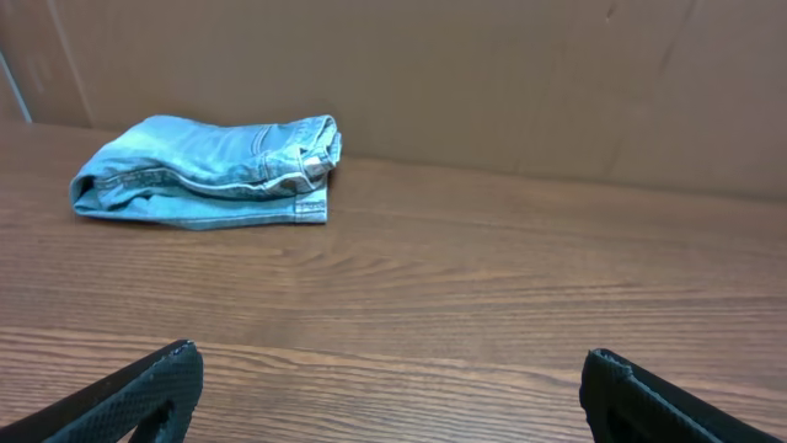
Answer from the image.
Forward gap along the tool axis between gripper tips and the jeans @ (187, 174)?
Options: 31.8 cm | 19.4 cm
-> 31.8 cm
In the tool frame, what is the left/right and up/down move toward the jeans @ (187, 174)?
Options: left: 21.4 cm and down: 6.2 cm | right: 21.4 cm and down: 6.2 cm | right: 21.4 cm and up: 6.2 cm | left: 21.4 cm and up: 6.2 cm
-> left: 21.4 cm and down: 6.2 cm
